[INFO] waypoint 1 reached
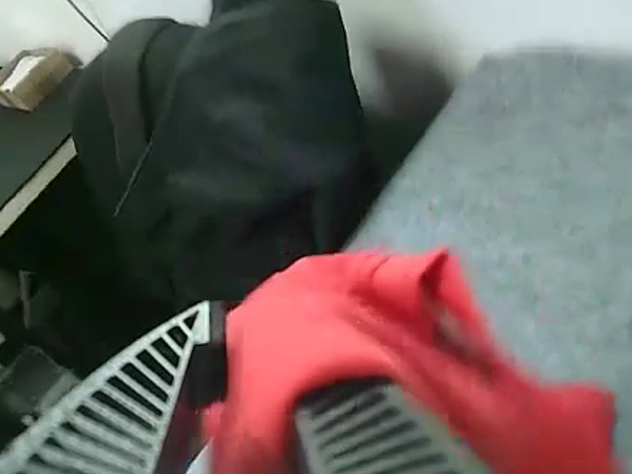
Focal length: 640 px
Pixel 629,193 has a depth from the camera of 0.400 m.
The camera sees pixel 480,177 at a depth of 0.465 m.
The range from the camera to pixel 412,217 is 0.472 m.
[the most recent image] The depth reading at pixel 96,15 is 0.879 m.
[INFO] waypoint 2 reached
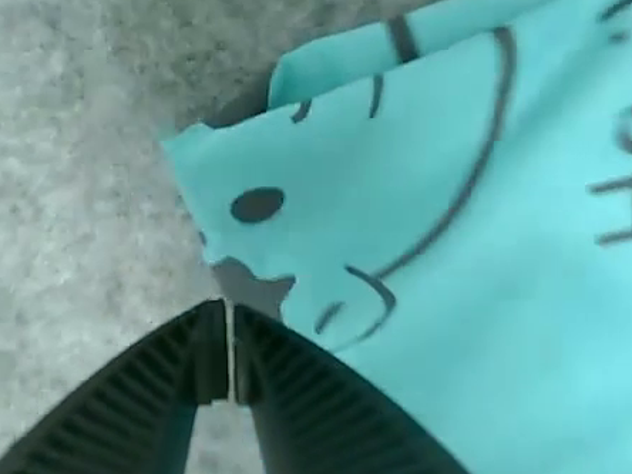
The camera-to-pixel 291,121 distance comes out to 0.132 m.
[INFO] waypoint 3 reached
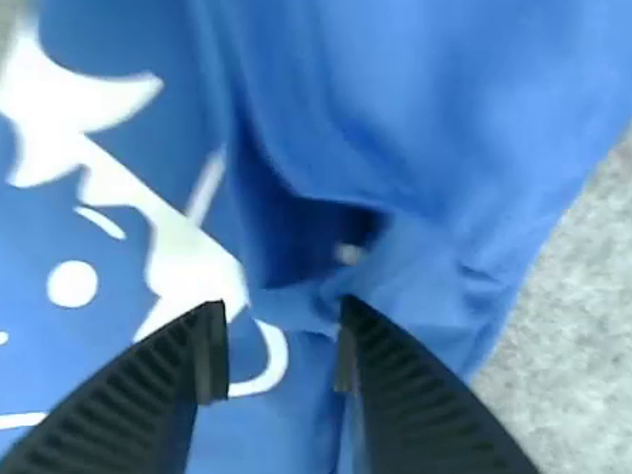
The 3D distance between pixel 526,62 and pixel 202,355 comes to 0.081 m.
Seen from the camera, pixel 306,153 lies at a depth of 0.121 m.
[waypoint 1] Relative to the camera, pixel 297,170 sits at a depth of 0.468 m.
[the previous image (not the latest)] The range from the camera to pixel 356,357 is 0.147 m.
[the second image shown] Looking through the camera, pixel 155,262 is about 0.157 m away.
